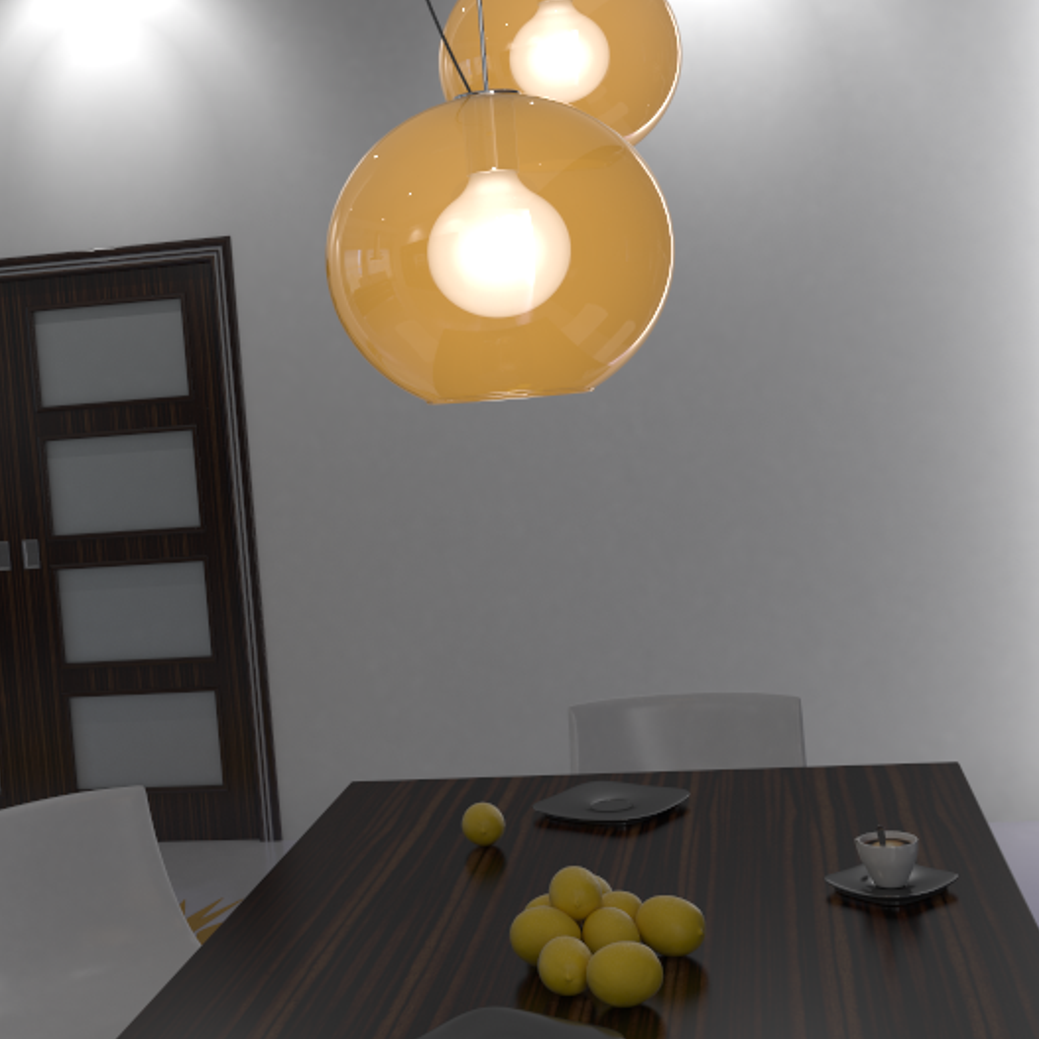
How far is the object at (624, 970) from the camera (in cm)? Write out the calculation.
Opposite edges: (586, 974), (663, 974)
Real size ~ 9.2 cm
Size in the image = 663 - 586 = 77 px
Focal length ~ 1750 px
Distance = focal length * real size / size in the image = 1750 * 9.2 / 77 = 209.1 cm
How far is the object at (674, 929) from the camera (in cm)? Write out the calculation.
Opposite edges: (635, 921), (705, 921)
Real size ~ 9.0 cm
Size in the image = 705 - 635 = 70 px
Distance = focal length * real size / size in the image = 1750 * 9.0 / 70 = 225.0 cm
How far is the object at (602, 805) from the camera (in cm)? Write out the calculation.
Opposite edges: (537, 803), (683, 802)
Real size ~ 25.2 cm
Size in the image = sqrt((683 - 537)**2 + (803 - 802)**2) = 146 px
Distance = focal length * real size / size in the image = 1750 * 25.2 / 146 = 302.1 cm
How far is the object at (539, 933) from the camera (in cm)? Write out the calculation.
Opposite edges: (514, 951), (568, 915)
Real size ~ 8.4 cm
Size in the image = sqrt((568 - 514)**2 + (951 - 915)**2) = 65 px
Distance = focal length * real size / size in the image = 1750 * 8.4 / 65 = 226.2 cm
